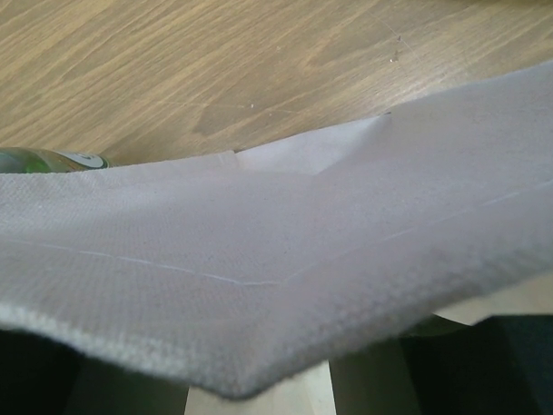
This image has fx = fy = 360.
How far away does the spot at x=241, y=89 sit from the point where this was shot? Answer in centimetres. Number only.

28.9

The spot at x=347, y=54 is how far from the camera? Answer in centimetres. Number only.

27.5

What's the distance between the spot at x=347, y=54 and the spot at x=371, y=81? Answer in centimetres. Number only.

2.8

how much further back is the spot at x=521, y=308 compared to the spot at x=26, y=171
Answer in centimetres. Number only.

7.8

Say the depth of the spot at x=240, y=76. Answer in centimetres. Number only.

28.8

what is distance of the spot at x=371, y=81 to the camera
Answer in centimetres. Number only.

27.5

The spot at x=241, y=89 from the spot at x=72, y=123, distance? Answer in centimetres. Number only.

15.5

